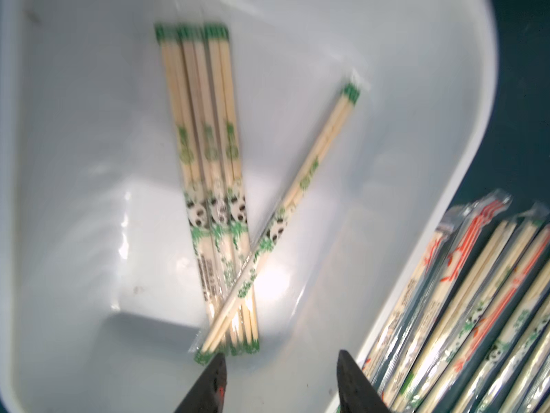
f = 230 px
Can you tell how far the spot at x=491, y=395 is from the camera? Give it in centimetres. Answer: About 24.0 centimetres.
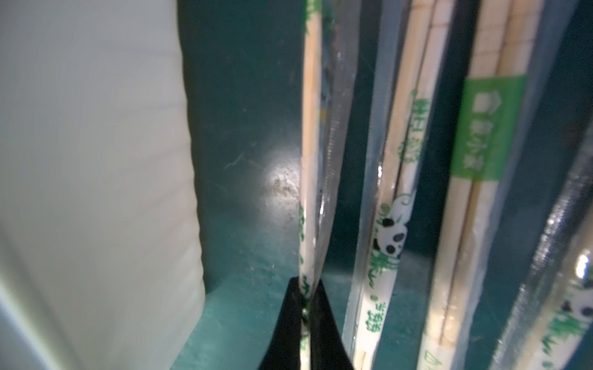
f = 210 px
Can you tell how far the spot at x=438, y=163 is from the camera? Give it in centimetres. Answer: About 6.9 centimetres.
